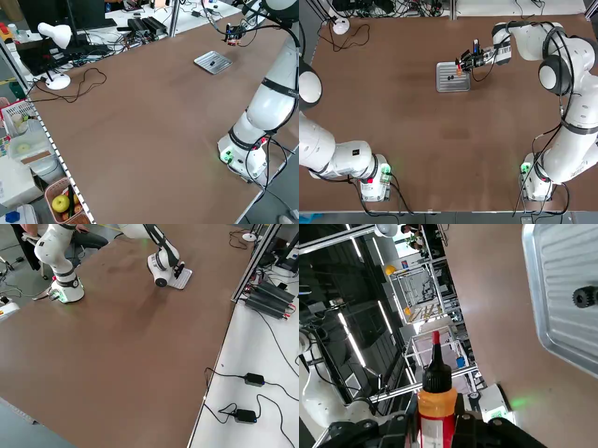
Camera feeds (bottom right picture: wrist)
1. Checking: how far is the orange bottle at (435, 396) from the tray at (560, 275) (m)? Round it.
0.21
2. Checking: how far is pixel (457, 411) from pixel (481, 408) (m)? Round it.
0.69
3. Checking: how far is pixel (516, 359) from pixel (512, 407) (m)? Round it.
0.30
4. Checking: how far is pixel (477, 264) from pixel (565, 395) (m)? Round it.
0.43
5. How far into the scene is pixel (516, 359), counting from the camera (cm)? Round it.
48
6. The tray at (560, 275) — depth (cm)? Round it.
22
